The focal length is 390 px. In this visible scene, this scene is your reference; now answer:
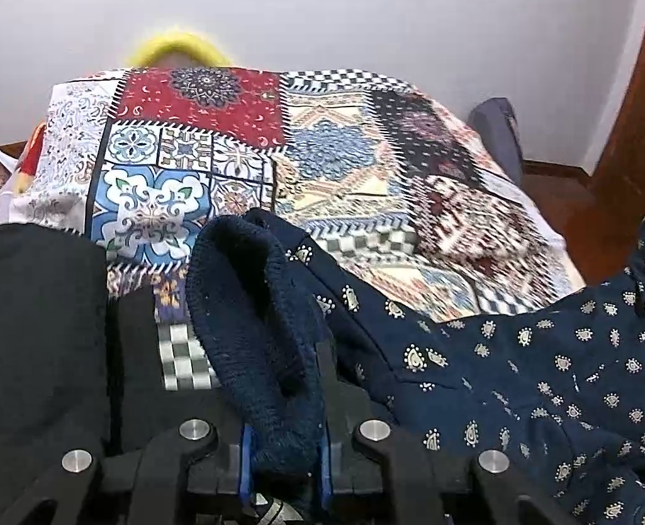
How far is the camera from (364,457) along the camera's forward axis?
0.236ft

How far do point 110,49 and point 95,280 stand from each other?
1151 millimetres

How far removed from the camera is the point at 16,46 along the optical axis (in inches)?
33.47

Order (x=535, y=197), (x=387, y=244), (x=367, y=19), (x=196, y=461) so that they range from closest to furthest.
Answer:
1. (x=196, y=461)
2. (x=387, y=244)
3. (x=367, y=19)
4. (x=535, y=197)

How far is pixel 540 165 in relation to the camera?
5.754 ft

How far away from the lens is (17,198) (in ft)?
1.050

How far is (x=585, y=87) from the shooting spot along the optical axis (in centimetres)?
145.5

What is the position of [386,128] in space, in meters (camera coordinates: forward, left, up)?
(0.554, -0.099, 0.199)

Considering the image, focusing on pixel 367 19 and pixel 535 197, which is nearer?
pixel 367 19

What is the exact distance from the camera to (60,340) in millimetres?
203

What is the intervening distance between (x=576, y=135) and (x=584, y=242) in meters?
0.663

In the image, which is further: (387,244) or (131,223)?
(387,244)

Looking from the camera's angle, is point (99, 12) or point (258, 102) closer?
point (258, 102)

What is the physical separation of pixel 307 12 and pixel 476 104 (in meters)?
0.808

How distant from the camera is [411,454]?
2.71 inches

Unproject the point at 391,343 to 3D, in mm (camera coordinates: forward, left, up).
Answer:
(157, -29, -34)

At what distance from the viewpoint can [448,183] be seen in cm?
48.3

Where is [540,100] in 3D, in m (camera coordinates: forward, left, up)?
(1.482, -1.034, 0.740)

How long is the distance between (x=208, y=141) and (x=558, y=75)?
1714 mm

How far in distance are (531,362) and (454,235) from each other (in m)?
0.292

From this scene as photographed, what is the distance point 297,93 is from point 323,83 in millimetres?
58

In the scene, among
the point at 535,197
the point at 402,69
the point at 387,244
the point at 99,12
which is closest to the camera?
the point at 387,244

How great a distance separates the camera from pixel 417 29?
3.890ft
